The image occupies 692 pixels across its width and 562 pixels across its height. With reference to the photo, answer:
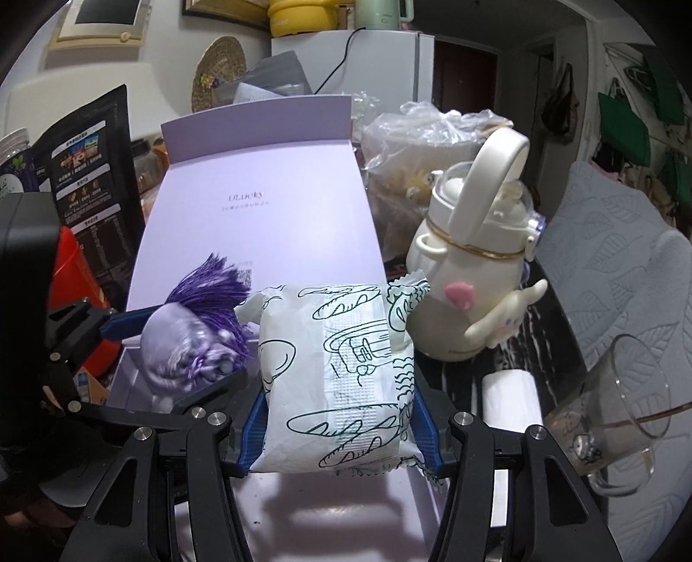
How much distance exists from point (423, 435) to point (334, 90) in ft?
2.858

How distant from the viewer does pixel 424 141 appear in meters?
0.221

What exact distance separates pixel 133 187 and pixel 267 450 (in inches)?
11.54

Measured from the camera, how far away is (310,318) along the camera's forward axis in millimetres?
90

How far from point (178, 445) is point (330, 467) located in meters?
0.050

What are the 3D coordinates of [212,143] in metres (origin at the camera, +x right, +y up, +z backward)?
(-0.146, 0.173, -0.243)

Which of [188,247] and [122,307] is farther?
[122,307]

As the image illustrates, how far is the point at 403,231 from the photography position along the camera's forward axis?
0.304 metres

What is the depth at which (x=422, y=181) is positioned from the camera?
10.16 inches

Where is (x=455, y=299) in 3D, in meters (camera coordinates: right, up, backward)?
(0.077, -0.003, -0.166)

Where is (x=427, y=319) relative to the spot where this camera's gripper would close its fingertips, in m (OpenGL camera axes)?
(0.065, 0.018, -0.068)

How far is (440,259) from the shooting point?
6.56 inches

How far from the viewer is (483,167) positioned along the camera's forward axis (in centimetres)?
11.6

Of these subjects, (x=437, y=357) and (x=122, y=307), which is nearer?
(x=437, y=357)

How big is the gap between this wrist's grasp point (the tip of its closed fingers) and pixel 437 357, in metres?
0.122

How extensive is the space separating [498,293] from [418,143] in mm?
164

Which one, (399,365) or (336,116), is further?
(336,116)

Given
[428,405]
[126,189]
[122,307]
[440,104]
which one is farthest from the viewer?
[440,104]

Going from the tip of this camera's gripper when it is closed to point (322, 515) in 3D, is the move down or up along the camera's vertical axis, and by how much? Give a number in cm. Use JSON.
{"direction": "down", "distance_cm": 10.9}

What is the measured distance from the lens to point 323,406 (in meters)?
0.077

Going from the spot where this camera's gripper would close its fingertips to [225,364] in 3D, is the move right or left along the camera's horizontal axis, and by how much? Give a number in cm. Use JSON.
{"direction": "left", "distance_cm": 6.8}

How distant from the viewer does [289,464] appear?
73 mm

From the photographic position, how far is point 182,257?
196mm

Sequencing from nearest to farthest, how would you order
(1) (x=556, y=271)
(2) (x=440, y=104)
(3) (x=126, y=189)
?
1. (3) (x=126, y=189)
2. (1) (x=556, y=271)
3. (2) (x=440, y=104)

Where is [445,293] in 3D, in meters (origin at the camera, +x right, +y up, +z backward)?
(0.071, 0.001, -0.170)

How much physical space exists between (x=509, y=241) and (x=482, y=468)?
14.0cm
